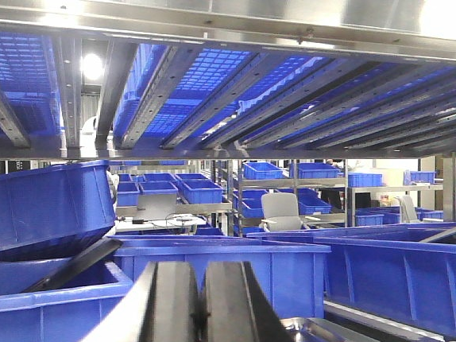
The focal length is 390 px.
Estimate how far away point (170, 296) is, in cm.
9.9
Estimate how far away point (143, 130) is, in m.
1.084
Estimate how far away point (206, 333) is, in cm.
8.6
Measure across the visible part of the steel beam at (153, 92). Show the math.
Actual span ≈ 4.9 cm
Opposite edges: (146, 88), (165, 101)
Span in pixels = √((165 - 146)² + (101 - 88)²) = 23 px
